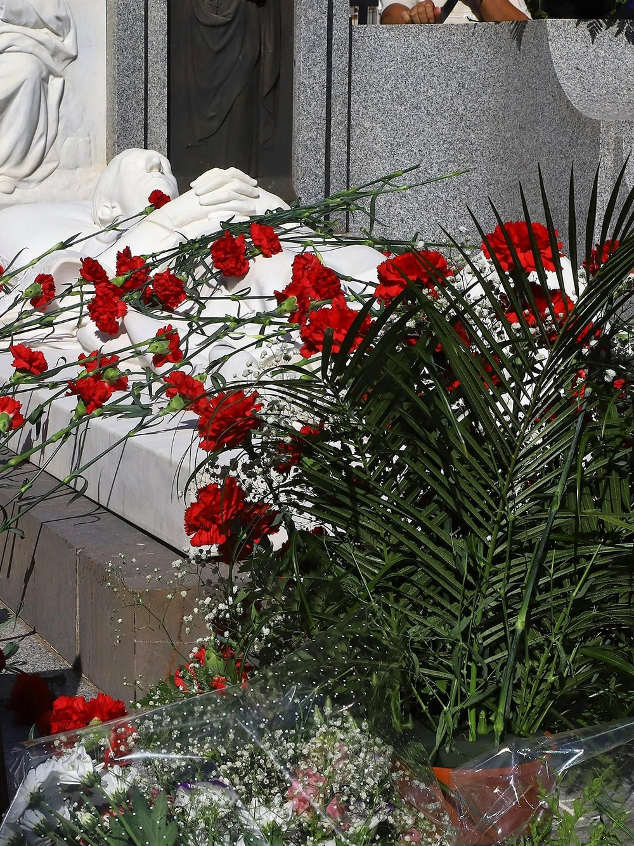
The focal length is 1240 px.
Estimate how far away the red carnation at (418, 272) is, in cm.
170.3
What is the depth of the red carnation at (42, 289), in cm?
382.8
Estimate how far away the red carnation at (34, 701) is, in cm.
222.9
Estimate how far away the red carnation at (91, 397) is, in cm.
295.7
